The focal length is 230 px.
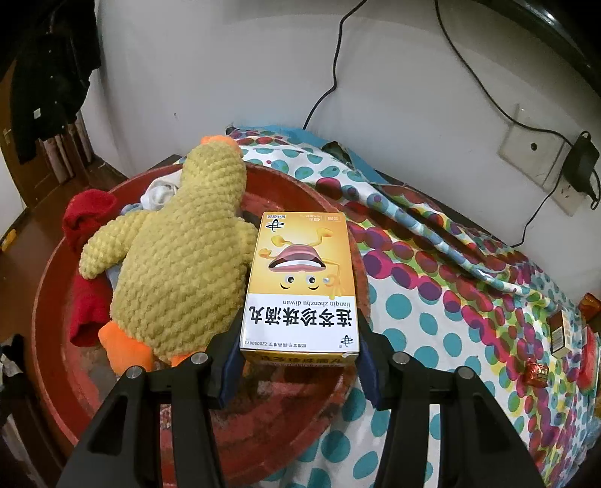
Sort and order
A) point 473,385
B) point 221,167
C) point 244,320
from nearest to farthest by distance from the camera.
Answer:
1. point 473,385
2. point 244,320
3. point 221,167

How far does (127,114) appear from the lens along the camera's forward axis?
0.481 meters

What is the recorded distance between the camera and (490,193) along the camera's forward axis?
0.219 meters

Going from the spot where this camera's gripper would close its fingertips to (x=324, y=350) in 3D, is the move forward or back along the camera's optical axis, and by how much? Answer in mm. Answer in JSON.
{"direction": "back", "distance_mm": 44}

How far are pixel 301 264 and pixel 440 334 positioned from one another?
0.144 metres

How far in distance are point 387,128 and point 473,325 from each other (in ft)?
0.819

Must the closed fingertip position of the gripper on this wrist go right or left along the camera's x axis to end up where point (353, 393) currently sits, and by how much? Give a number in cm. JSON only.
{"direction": "right", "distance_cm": 3.5}

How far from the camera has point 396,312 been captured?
0.175 meters

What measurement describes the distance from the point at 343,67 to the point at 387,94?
0.066m

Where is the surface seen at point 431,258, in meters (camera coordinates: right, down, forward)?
(0.140, 0.004, 0.217)

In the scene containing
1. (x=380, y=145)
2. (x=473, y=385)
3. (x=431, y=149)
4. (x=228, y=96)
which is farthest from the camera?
(x=228, y=96)

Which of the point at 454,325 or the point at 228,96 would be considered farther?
the point at 228,96

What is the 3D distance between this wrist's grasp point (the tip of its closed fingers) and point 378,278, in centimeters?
9.6

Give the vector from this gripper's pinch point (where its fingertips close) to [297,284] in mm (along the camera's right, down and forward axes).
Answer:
(-2, -23, -23)

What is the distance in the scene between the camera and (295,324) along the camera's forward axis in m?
0.093

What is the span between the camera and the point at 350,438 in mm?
112

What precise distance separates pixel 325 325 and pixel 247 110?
1.218ft

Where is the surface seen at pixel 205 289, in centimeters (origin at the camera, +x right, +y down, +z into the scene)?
(-5.1, 1.9, 11.6)

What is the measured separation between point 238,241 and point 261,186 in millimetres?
121

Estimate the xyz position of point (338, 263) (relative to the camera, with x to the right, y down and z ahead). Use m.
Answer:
(0.019, 0.004, 0.113)

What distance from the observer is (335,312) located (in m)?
0.096

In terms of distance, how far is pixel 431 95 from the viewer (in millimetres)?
187

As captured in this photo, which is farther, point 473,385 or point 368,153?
point 368,153

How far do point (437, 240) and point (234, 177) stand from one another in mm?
222

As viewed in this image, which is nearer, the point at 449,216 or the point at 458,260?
the point at 458,260

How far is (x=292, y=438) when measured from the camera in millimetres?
87

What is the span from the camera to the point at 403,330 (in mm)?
165
